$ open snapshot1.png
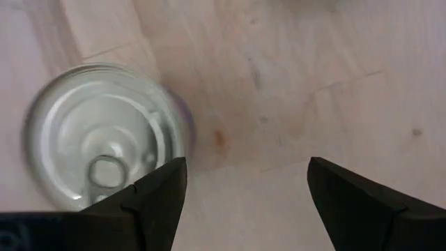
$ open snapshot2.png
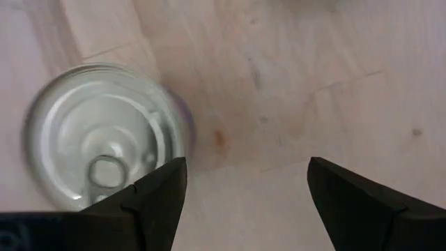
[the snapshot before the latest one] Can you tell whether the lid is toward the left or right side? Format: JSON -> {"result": "left"}
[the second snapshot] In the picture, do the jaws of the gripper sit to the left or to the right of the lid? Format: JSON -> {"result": "right"}
